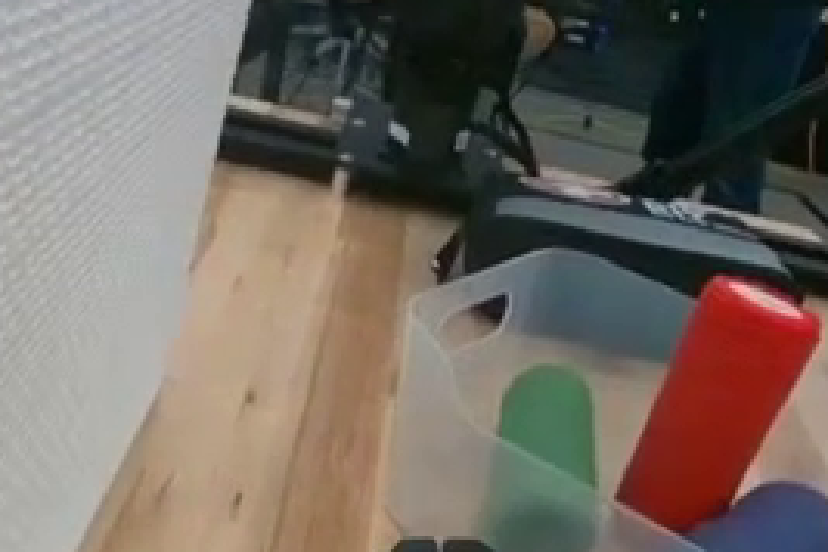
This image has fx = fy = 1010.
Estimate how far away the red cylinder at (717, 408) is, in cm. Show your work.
Actual size ≈ 4.1 cm
Edges: (664, 382), (767, 433)
Size in the image = √((767 − 664)² + (433 − 382)²) = 115 px
Distance = focal length × actual size ÷ size in the image = 1010 × 4.1 ÷ 115 = 36.0 cm
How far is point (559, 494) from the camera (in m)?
0.332
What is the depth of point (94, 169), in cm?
21.1
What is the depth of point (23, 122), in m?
0.157
